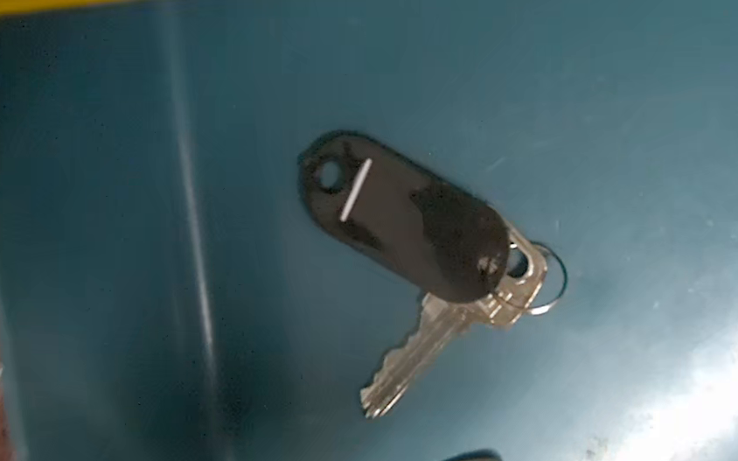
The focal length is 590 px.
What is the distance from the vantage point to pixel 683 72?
11.5cm

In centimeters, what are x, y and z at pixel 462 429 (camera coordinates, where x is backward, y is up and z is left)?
(-13.6, -4.4, -2.3)

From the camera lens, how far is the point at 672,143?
0.117 meters

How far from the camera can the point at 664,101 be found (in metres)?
0.116

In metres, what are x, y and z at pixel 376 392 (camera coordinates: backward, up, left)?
(-0.138, -0.036, -0.003)

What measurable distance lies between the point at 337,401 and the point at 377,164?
5.4cm

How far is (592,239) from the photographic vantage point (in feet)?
0.402

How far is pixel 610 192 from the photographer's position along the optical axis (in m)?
0.121

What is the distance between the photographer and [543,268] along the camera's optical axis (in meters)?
0.125

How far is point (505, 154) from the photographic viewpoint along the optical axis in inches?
4.86

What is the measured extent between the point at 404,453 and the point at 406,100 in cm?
7.7

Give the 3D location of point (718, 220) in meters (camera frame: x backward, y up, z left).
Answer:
(-0.118, 0.002, -0.075)

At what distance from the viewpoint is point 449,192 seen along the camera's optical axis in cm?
12.5

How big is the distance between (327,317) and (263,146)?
38 mm

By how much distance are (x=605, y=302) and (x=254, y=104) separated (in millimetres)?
86

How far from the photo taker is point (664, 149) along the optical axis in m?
0.118

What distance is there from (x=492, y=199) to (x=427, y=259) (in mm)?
19

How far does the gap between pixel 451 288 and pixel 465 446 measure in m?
0.037
